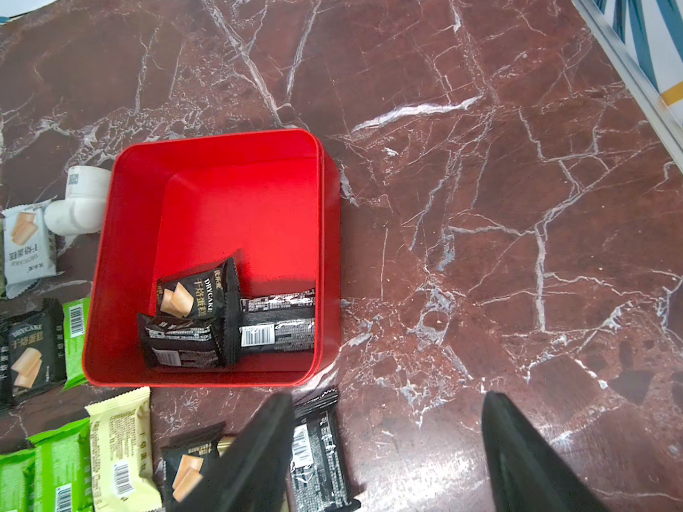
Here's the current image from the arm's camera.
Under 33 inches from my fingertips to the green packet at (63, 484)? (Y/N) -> Y
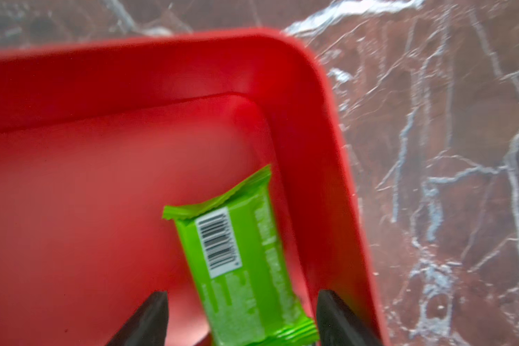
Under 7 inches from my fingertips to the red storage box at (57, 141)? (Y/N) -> Y
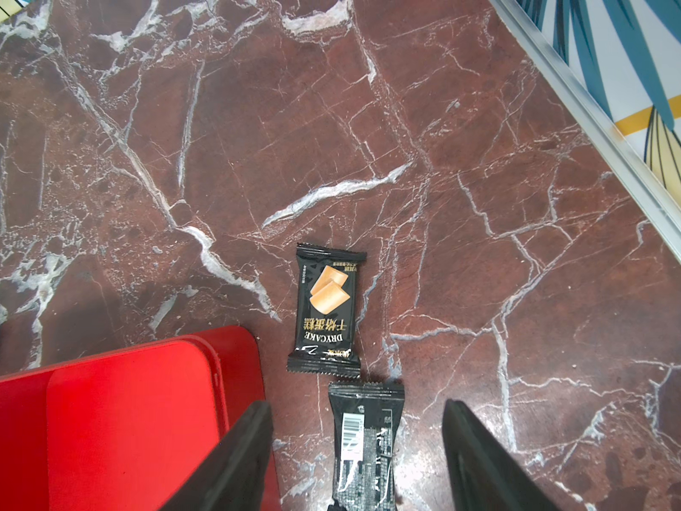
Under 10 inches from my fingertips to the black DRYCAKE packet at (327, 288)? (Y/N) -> Y
